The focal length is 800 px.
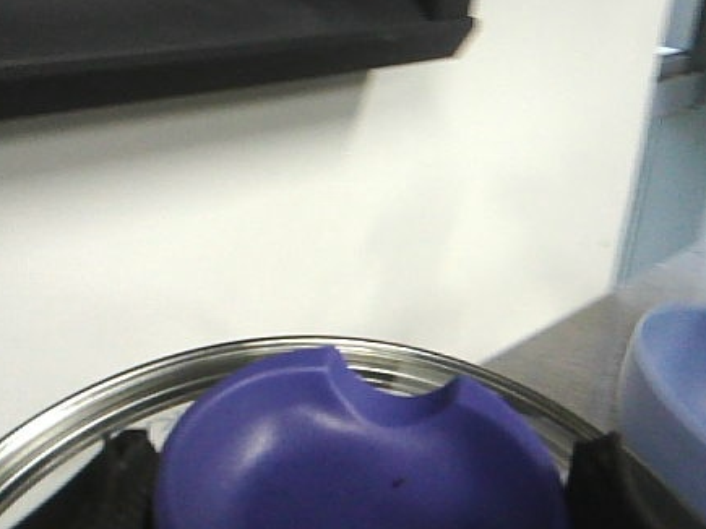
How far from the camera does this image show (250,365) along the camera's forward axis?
0.455 ft

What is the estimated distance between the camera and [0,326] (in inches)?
15.42

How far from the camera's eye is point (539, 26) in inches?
24.73

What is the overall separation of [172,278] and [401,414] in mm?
338

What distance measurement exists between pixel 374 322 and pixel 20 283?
11.01 inches

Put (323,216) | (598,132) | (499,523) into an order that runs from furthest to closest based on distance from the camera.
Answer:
(598,132) > (323,216) > (499,523)

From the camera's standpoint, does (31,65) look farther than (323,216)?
No

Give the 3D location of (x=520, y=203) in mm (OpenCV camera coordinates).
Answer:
(146, -53, 694)

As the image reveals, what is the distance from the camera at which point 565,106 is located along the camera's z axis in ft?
2.27

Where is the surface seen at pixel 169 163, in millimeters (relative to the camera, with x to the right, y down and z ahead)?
(-99, -55, 433)

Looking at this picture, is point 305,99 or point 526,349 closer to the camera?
point 305,99

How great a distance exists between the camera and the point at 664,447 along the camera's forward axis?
13.37 inches

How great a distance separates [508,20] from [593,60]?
0.14m

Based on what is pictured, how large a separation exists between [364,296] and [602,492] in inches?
19.40

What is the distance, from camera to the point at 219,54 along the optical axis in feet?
1.16

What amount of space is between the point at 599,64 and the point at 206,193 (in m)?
0.41

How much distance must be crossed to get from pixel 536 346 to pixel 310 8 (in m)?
0.47

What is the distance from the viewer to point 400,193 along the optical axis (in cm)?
57.9

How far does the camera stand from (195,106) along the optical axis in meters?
0.43

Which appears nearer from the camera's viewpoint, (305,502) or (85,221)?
(305,502)

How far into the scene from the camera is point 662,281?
2.953 feet

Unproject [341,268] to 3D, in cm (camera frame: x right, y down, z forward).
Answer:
(-0.8, 0.3, 56.0)

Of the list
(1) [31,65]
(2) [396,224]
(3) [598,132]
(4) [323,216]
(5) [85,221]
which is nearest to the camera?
(1) [31,65]
